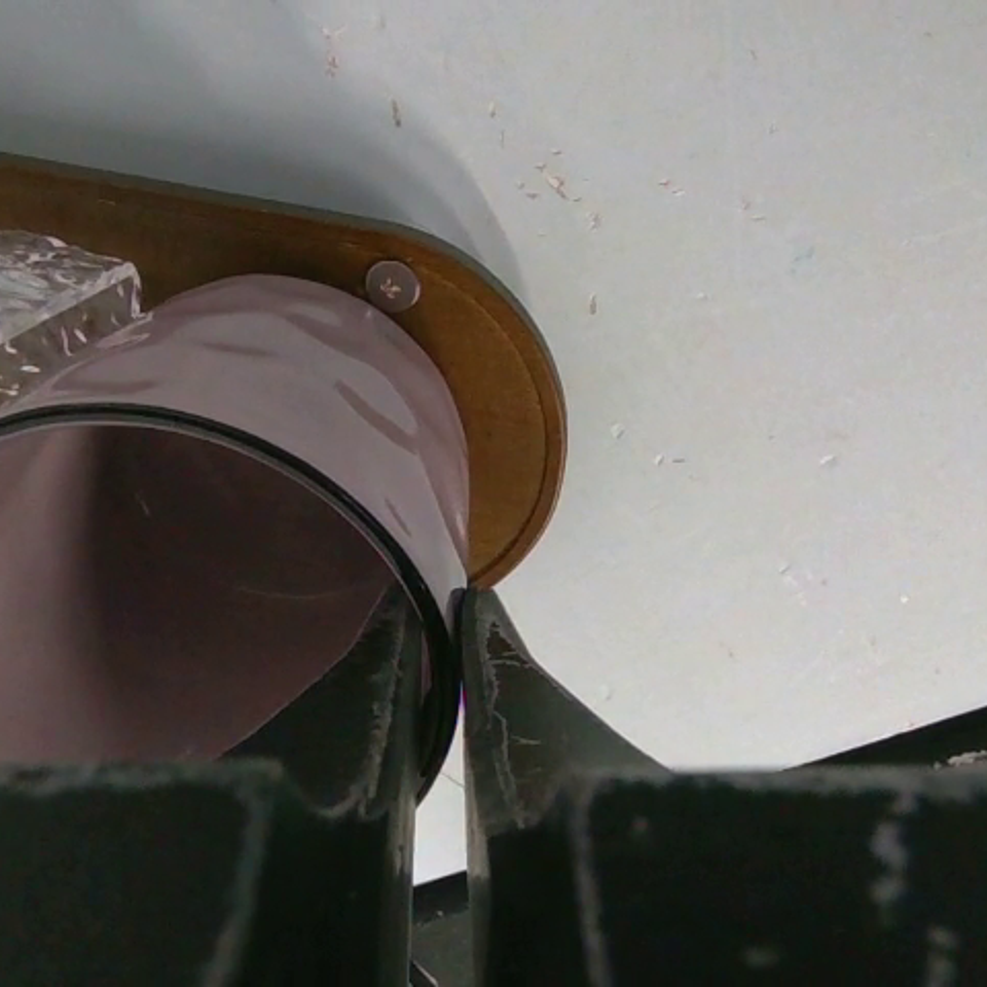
gap between jaw tips and the mauve cup?
A: 3 in B: 6 in
Answer: A: 3 in
